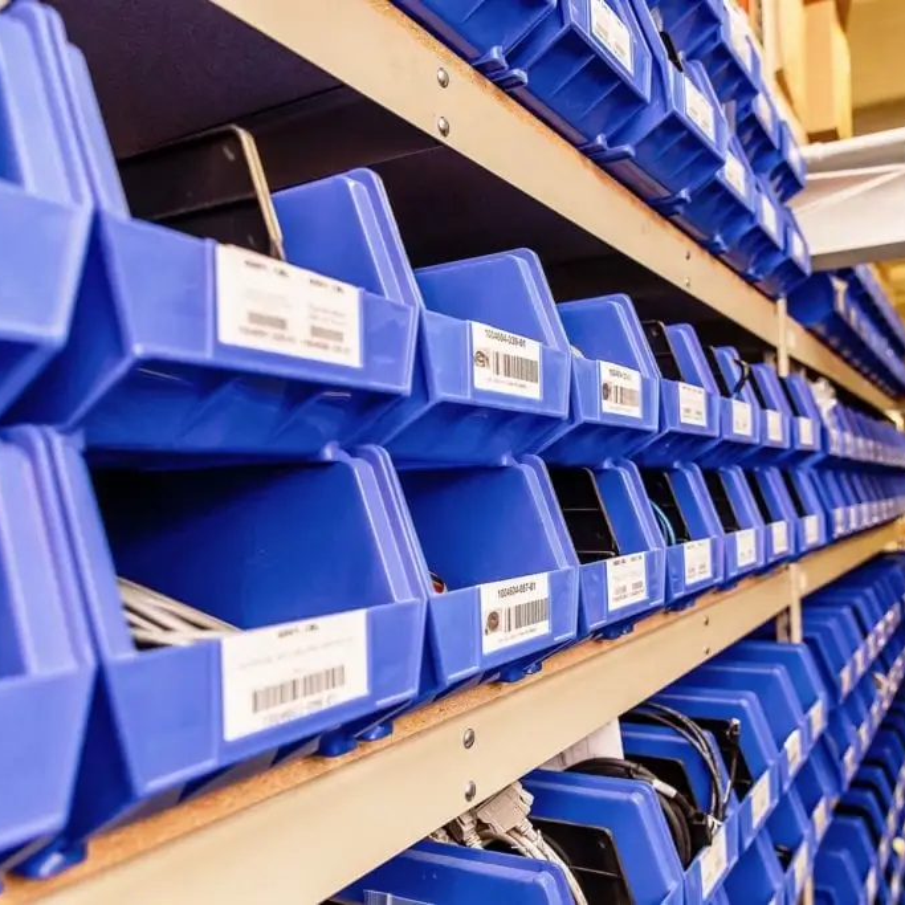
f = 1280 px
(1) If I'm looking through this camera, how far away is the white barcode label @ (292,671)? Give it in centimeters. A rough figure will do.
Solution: 61 cm
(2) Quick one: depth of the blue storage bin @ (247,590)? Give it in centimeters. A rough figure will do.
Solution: 69 cm
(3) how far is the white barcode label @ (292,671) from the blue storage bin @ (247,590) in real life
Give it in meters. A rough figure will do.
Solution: 0.10 m
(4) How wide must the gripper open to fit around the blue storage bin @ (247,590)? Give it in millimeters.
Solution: 221 mm
